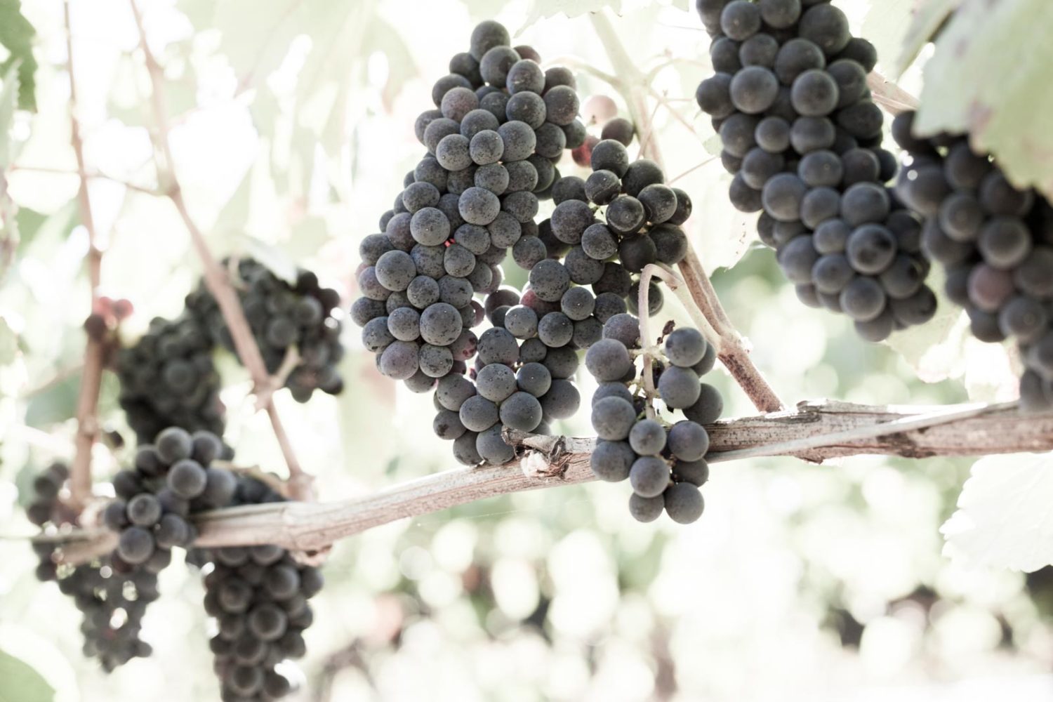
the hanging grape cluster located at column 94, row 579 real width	52 millimeters
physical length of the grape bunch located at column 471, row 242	150 millimeters
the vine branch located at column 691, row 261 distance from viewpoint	514 millimeters
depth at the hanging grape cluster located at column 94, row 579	675 millimeters
